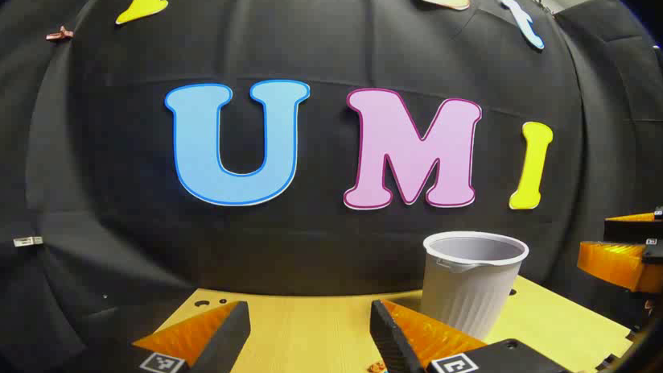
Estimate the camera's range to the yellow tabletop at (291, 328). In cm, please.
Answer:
48.1
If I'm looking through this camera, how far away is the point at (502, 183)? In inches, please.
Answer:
22.4
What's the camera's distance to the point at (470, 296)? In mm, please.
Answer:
351
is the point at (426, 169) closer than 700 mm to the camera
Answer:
yes
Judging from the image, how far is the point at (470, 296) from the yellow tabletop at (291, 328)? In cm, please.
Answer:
37.4
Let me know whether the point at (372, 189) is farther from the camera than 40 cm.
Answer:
yes
